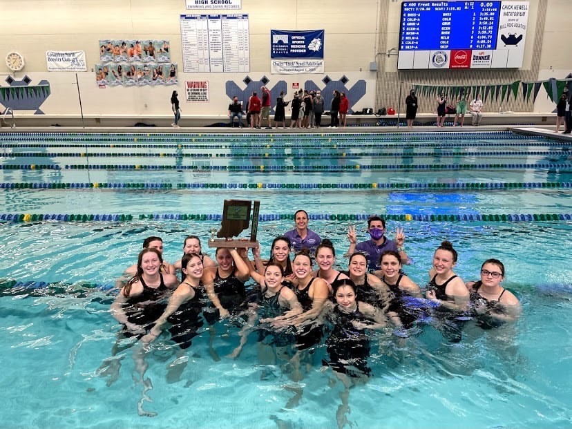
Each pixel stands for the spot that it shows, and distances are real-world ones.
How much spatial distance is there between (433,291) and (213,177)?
546 centimetres

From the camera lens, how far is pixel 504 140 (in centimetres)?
1264

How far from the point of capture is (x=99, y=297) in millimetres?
3670

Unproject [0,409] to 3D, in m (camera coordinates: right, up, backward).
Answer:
(-1.57, -1.07, -2.46)

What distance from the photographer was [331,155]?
33.9ft

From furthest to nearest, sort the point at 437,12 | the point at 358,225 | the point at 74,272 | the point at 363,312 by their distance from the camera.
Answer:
the point at 437,12 → the point at 358,225 → the point at 74,272 → the point at 363,312

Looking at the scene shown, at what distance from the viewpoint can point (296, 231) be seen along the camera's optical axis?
4.64 metres

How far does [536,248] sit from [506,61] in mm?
13496

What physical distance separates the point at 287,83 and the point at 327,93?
5.00 feet

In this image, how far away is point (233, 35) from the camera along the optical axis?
1591 cm

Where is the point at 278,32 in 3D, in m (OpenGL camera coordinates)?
(-0.28, 6.49, -15.90)

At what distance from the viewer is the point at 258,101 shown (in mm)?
14602

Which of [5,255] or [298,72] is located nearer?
[5,255]

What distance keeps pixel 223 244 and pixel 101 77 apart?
1534cm

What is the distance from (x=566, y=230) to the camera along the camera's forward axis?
17.3 feet

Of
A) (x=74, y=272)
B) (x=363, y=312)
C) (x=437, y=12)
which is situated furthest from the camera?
(x=437, y=12)

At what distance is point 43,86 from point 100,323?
14705 mm

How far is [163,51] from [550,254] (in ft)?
48.4

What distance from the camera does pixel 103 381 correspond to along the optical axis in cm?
269

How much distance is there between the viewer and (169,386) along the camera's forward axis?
2652 millimetres

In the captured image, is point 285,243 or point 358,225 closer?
point 285,243

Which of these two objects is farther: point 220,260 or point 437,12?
point 437,12

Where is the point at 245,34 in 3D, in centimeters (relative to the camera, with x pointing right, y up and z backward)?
(-144, 643, -1595)
